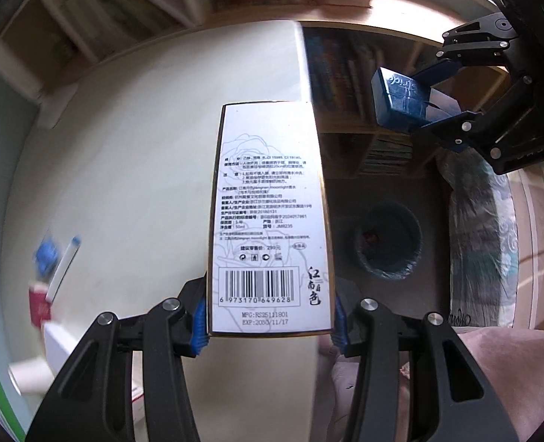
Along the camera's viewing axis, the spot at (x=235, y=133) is 9.6 cm out.
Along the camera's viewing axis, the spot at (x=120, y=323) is 6.6 cm out.
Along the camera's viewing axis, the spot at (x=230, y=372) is 17.2 cm out.
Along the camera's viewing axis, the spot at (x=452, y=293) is 66.9 cm out.
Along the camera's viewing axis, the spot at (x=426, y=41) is 25.5 cm out.
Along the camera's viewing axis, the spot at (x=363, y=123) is 59.8 cm out.
